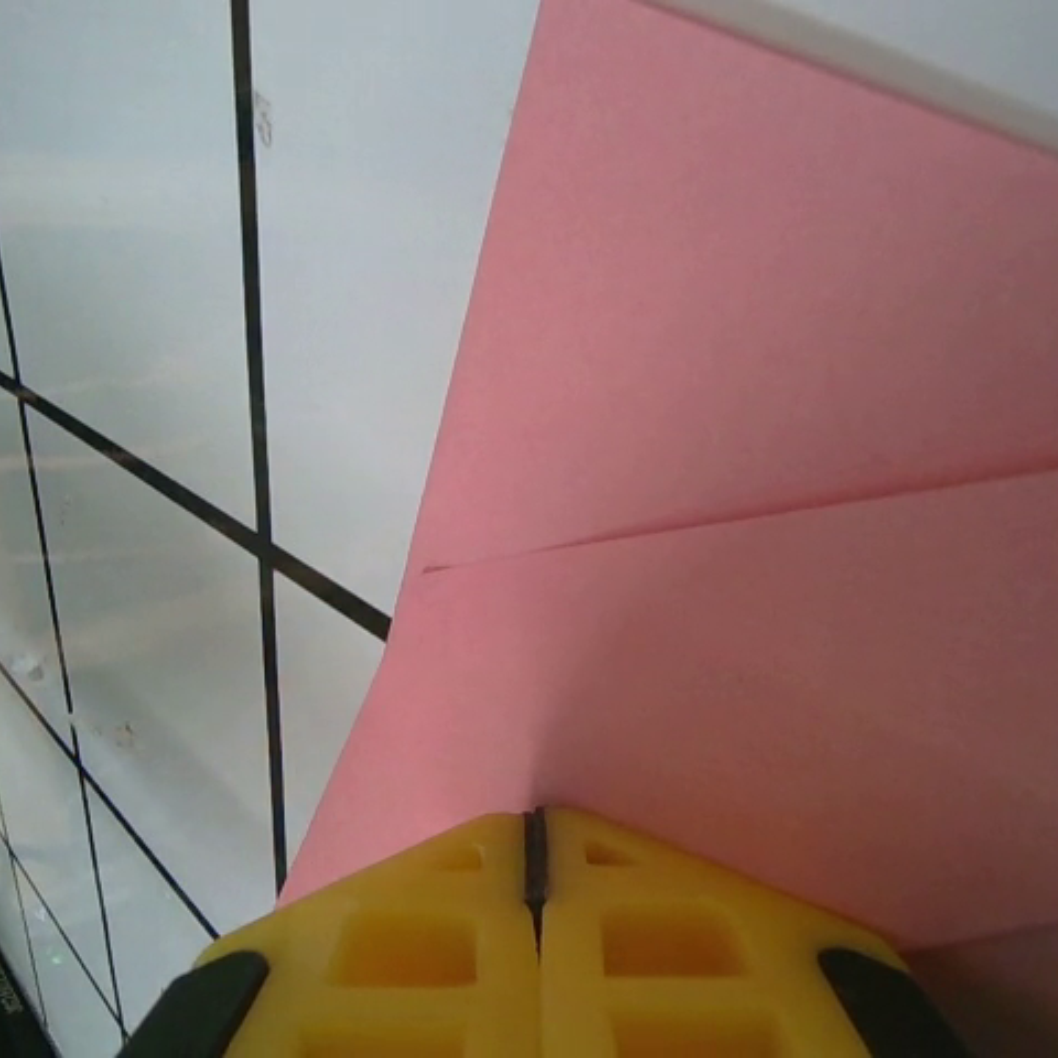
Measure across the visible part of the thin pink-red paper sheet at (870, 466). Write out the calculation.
Real size ≈ 5.9 cm
Edge pixels: (776, 884), (950, 119)
Apparent size = √((950 − 776)² + (884 − 119)²) = 785 px
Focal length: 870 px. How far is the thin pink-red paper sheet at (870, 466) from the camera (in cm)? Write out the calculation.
Depth = focal length × real size / apparent size = 870 × 5.9 / 785 = 6.5 cm
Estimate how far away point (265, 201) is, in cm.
10.2
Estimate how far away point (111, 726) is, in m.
0.198
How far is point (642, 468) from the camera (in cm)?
7.3
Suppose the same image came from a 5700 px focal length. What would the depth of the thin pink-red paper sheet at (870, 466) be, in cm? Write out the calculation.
Depth = focal length × real size / apparent size = 5700 × 5.9 / 785 = 42.8 cm
